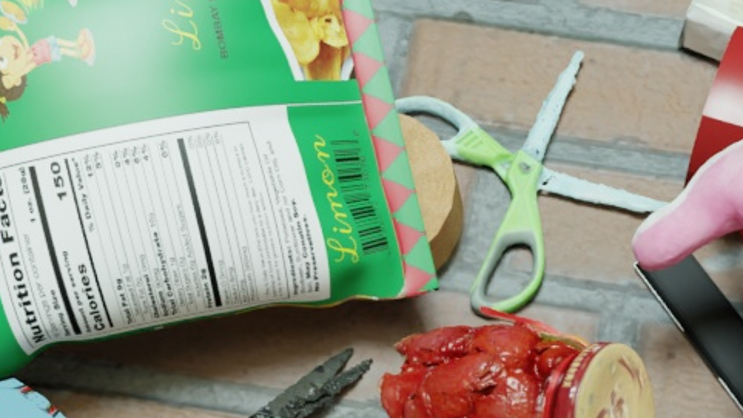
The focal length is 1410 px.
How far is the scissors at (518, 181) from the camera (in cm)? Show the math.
Edges: (425, 95), (508, 313)
Physical size across the line of sight ≈ 12.0 cm
Apparent size = sqrt((508 - 425)^2 + (313 - 95)^2) = 233 px
Distance from the camera = focal length * physical size / apparent size = 1410 * 12.0 / 233 = 72.6 cm
